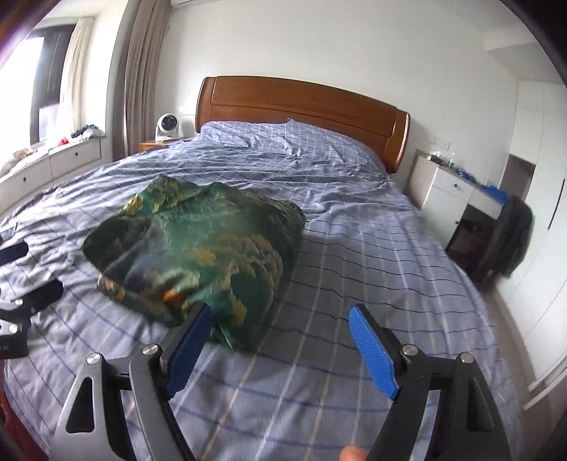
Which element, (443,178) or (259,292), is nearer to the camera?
(259,292)

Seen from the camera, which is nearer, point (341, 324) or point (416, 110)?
point (341, 324)

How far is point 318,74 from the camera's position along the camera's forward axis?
56.26 inches

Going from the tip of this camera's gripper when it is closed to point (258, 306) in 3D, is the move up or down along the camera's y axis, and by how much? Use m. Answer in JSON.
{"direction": "down", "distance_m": 0.034}

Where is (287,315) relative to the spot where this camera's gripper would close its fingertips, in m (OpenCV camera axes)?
(0.008, 0.069, 0.191)

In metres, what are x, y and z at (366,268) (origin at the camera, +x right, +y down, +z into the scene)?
(0.196, 0.053, 0.475)

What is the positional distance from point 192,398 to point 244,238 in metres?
0.216

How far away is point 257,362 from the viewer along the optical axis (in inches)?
9.66

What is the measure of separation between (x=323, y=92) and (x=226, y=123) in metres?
0.830

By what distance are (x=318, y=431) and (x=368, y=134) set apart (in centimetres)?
189.5

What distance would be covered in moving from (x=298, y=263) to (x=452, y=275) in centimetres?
47.3

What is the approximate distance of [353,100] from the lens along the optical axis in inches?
56.38

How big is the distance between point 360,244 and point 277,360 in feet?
1.358

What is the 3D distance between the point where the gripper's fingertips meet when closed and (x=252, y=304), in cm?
11.8

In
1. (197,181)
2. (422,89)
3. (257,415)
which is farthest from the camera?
(422,89)

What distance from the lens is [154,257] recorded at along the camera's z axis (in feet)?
0.733

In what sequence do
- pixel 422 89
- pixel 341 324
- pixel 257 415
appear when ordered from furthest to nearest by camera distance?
1. pixel 422 89
2. pixel 341 324
3. pixel 257 415

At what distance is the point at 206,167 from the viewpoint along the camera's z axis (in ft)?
2.975

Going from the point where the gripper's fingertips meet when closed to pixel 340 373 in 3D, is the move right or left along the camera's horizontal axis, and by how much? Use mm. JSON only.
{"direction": "right", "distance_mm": 78}

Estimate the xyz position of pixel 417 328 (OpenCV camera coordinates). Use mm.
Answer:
(267, 161, 347)

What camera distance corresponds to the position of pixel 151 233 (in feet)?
0.810

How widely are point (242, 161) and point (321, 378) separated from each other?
107.3 cm

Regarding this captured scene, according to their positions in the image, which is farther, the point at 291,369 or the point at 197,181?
the point at 197,181

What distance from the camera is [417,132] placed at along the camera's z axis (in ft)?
4.935

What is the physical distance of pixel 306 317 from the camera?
0.324 meters

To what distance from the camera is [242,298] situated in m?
0.230

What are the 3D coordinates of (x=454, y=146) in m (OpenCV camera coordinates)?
(1.677, -0.960, 1.446)
